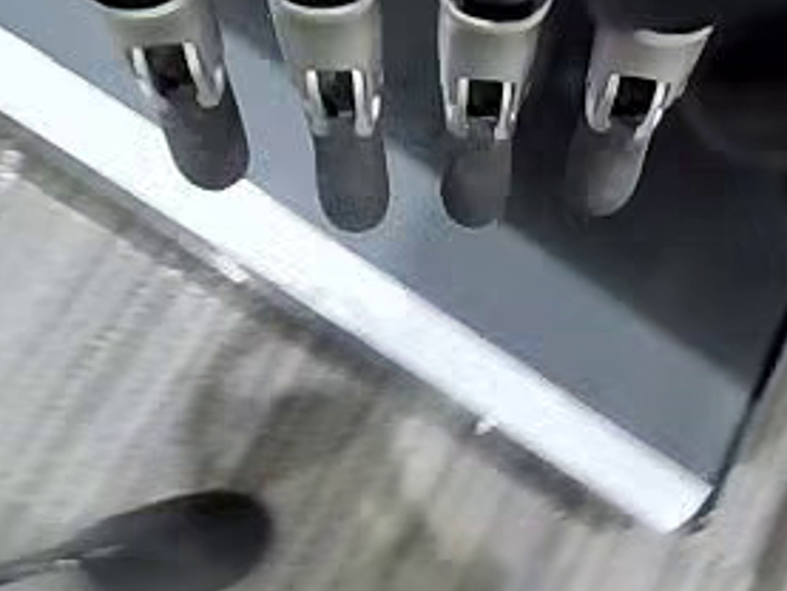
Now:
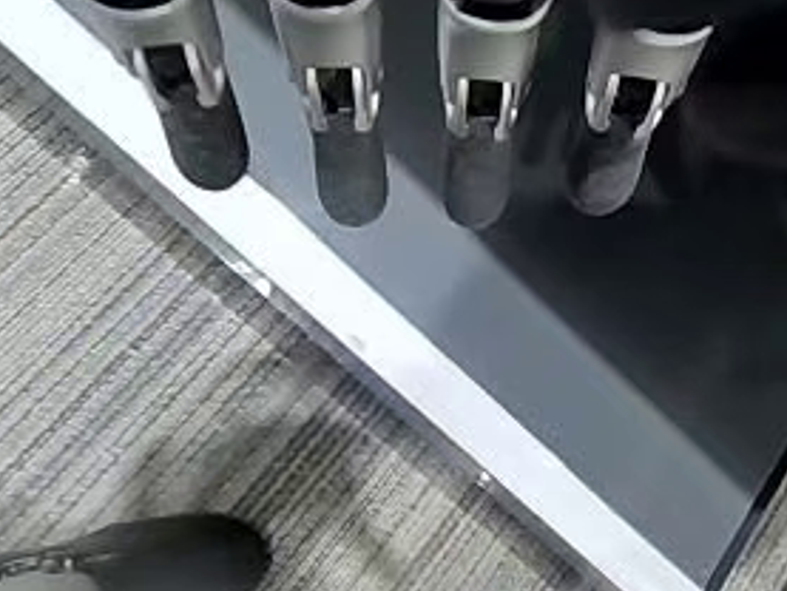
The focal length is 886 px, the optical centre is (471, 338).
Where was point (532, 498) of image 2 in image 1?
[531, 431]
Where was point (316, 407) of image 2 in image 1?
[298, 370]
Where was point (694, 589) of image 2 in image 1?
[702, 489]
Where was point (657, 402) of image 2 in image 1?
[635, 310]
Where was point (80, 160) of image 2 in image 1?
[12, 155]
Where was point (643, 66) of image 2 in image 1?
on the gripper
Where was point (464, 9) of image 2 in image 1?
on the gripper
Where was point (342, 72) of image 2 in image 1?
on the gripper
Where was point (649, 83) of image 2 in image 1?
on the gripper
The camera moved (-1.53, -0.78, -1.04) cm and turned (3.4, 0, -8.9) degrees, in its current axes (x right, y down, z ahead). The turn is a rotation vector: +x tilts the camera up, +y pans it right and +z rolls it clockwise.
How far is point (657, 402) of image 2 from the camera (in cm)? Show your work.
Same point in image 1: (635, 310)
Lens distortion: small
Corrected for the turn = (635, 310) rotated by (-3.4, 0, 8.9) degrees = (633, 388)
Parallax in x = 633 − 657 = -24 px
Pixels from centre = 633 − 471 = 162 px
Depth = (focal length × move right − pixels from centre × move ahead) ÷ parallax = (886 × (-1.53) − 162 × (-1.04)) ÷ (-24) = (-1355.58 − (-168.48)) ÷ (-24) = -1187.1 ÷ (-24) = 49.5 cm
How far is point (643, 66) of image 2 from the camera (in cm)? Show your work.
Same point in image 1: it moves with the camera, so can't triangulate
Estimated depth ≈ 14.4 cm
